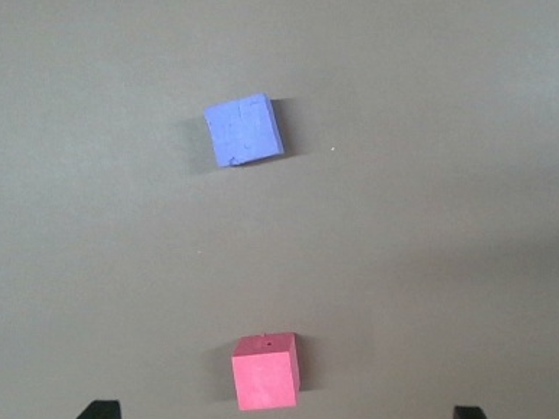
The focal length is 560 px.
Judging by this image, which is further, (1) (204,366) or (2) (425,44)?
(1) (204,366)

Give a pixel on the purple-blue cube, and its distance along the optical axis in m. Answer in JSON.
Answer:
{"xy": [246, 132], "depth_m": 0.552}

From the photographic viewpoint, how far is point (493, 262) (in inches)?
23.30

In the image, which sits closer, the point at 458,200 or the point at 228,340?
the point at 458,200

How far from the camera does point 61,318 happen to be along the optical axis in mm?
647

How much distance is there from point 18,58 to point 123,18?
12.2cm

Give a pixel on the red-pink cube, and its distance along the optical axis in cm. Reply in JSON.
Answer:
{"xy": [267, 374], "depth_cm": 57.4}

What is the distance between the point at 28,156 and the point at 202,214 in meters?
0.200

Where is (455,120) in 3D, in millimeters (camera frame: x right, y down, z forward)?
(187, -94, 582)

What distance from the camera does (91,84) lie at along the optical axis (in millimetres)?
616

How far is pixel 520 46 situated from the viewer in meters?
0.567

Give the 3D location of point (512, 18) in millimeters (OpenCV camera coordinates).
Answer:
(241, -198, 565)

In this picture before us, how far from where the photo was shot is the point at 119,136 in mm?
619

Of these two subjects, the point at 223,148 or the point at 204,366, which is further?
the point at 204,366

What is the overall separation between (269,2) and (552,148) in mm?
335

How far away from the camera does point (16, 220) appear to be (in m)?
0.640

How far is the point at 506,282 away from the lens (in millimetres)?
593

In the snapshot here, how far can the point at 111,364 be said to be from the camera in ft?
2.123

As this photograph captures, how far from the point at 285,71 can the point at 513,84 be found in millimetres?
240
